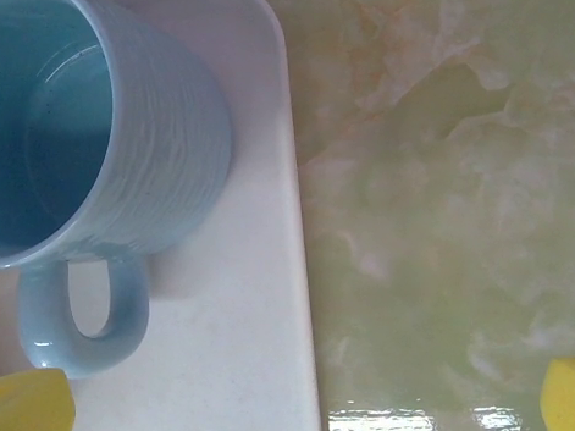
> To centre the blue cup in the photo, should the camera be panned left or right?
Left
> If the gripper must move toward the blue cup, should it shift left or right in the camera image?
Left
